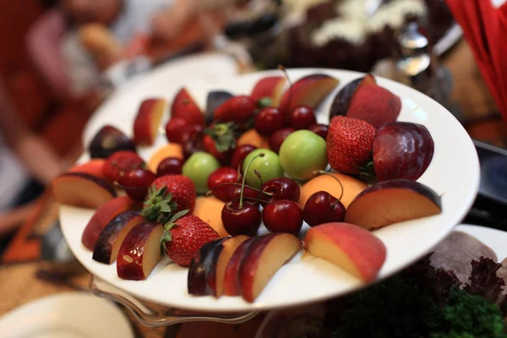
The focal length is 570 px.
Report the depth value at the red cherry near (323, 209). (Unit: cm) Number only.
35.3

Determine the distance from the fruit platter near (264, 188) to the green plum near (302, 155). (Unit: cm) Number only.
3.8

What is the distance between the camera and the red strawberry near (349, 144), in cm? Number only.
38.0

